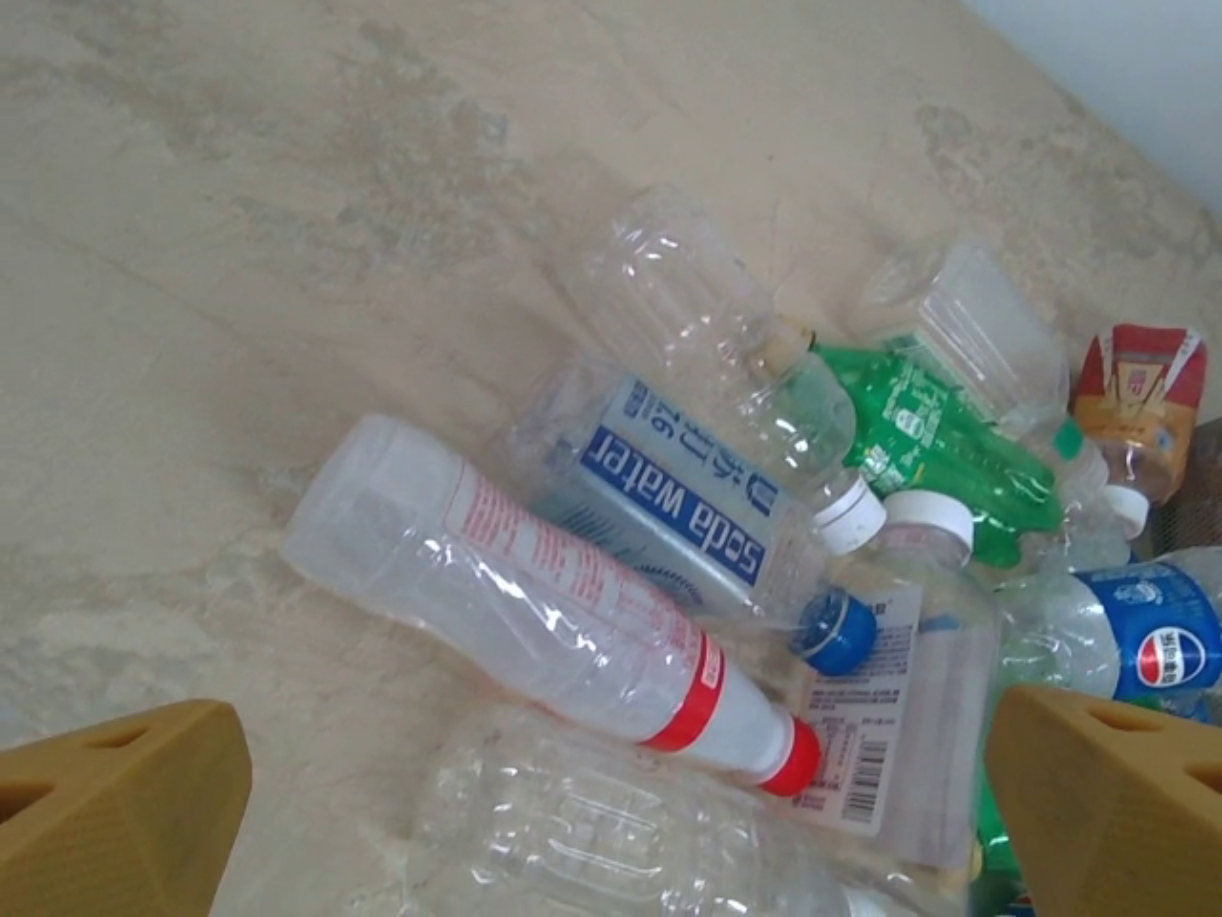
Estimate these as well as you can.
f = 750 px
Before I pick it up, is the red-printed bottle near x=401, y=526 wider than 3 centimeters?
yep
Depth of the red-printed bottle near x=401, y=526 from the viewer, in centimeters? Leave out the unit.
19.9
